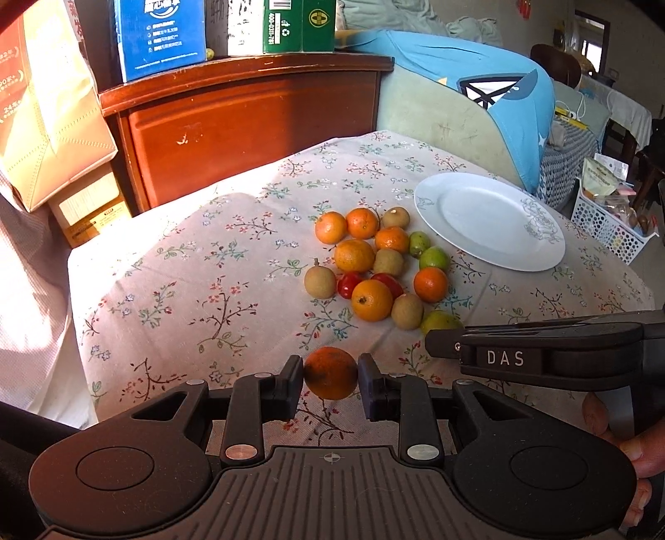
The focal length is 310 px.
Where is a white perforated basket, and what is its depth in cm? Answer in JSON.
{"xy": [592, 218], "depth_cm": 91.7}
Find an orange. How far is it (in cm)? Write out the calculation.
Position in the image: (370, 297)
Edge pixels: (372, 279), (372, 321)
Size in pixels = 321 - 279 = 42 px
Real size ≈ 3.1 cm
Distance from the camera = focal length · real size / size in pixels = 310 · 3.1 / 42 = 22.9 cm
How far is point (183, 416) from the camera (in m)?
0.071
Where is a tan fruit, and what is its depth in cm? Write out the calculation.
Position in the image: (389, 261)
Edge pixels: (375, 260), (404, 264)
Size in pixels = √((404 - 375)² + (264 - 260)²) = 29 px
Real size ≈ 2.6 cm
Distance from the camera = focal length · real size / size in pixels = 310 · 2.6 / 29 = 27.8 cm
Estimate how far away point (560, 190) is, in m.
0.704
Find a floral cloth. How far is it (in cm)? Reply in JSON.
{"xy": [190, 289], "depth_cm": 25.3}
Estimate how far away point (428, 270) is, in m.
0.247
